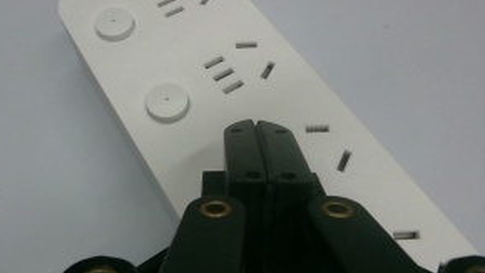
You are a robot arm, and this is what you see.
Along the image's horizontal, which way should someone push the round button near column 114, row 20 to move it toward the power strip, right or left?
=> right
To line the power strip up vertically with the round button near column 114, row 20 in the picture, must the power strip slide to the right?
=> no
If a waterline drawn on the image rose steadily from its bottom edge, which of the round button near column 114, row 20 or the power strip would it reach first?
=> the power strip
